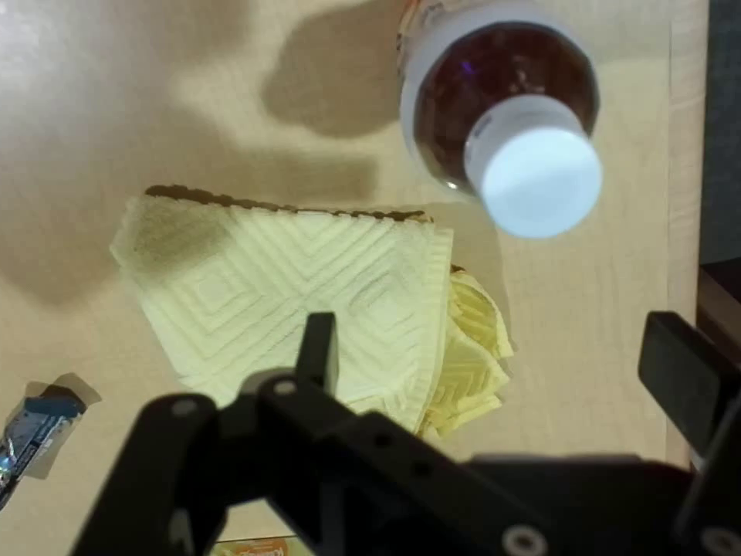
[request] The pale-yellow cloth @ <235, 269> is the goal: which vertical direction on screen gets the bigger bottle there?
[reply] down
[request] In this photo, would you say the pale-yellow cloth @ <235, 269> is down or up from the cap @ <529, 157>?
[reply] down
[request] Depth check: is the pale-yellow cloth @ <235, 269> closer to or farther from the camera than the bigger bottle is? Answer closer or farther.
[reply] farther
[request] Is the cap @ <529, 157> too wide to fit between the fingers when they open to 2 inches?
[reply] no
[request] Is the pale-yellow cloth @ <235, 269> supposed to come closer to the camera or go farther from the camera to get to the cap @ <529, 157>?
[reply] closer
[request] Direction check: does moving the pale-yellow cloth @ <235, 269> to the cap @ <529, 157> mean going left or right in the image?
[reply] right
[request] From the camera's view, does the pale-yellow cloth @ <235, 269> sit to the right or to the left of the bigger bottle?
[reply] left
